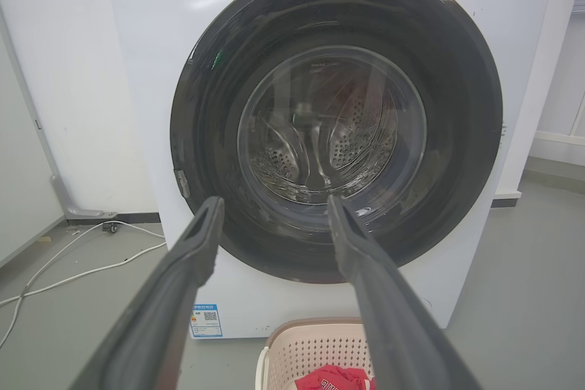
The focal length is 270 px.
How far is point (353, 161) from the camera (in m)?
0.50
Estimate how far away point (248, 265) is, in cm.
48.9
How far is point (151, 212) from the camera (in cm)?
116.2
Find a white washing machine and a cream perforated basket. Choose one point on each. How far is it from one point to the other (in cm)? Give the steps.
White washing machine: pixel (310, 99), depth ≈ 43.8 cm
Cream perforated basket: pixel (315, 343), depth ≈ 54.2 cm
Offset across the image ≈ 46.5 cm
Depth offset = 54.2 - 43.8 = 10.4 cm
Straight-line distance = sqrt(offset across the image^2 + depth offset^2) = sqrt(46.5^2 + 10.4^2) = 47.6 cm
